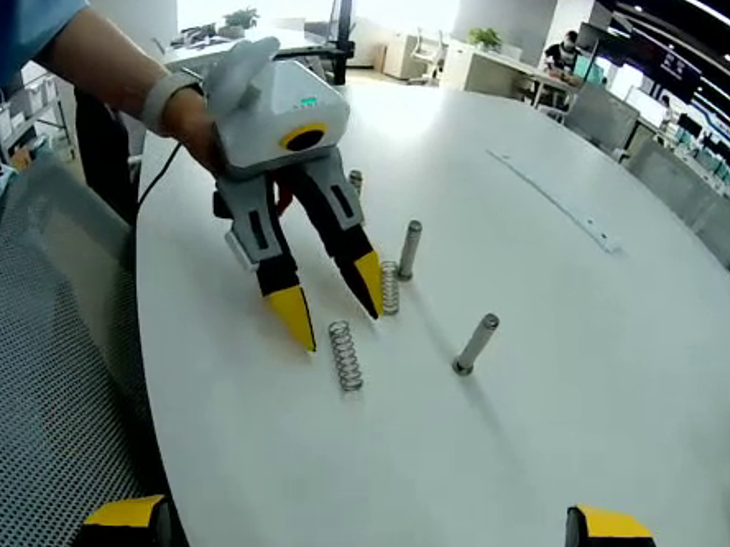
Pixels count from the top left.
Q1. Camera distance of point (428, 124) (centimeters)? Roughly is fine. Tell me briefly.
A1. The distance between the lens and point (428, 124) is 65 centimeters.

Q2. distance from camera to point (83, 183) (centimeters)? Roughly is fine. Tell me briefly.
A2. Point (83, 183) sits 28 centimeters from the camera.

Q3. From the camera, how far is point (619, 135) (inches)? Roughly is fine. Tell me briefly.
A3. Point (619, 135) appears at a camera distance of 69 inches.

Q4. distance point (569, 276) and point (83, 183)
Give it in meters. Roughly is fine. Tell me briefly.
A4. The distance of point (569, 276) from point (83, 183) is about 0.55 meters.

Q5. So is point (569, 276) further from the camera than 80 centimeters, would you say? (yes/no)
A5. no

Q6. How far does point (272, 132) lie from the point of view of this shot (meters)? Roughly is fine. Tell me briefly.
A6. The range from the camera to point (272, 132) is 0.17 meters.

